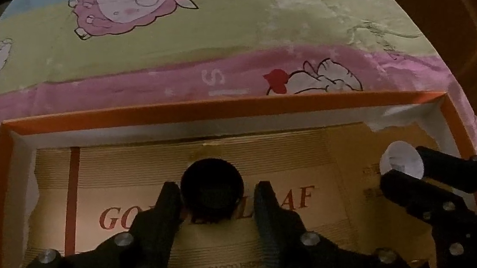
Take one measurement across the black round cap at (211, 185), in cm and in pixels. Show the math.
Real size ≈ 3.2 cm
Edges: (207, 158), (217, 222)
Apparent size = sqrt((217 - 207)^2 + (222 - 158)^2) = 65 px
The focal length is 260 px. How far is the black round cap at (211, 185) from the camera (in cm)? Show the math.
Distance = focal length * real size / apparent size = 260 * 3.2 / 65 = 12.8 cm
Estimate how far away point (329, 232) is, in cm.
12.0
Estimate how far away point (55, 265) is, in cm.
6.1
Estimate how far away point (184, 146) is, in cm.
14.3
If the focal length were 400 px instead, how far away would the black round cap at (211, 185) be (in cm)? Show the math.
Distance = focal length * real size / apparent size = 400 * 3.2 / 65 = 19.7 cm
